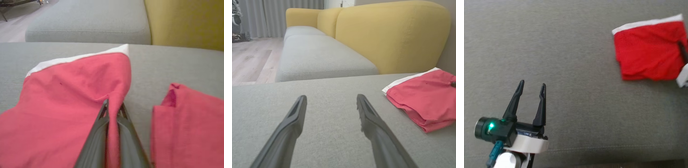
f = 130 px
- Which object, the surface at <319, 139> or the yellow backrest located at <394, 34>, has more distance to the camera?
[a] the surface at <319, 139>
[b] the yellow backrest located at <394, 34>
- [b] the yellow backrest located at <394, 34>
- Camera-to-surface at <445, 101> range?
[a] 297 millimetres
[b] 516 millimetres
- [a] 297 millimetres
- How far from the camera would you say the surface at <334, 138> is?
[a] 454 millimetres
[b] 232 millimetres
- [b] 232 millimetres
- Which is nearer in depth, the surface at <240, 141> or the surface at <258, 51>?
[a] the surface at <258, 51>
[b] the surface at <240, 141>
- [b] the surface at <240, 141>
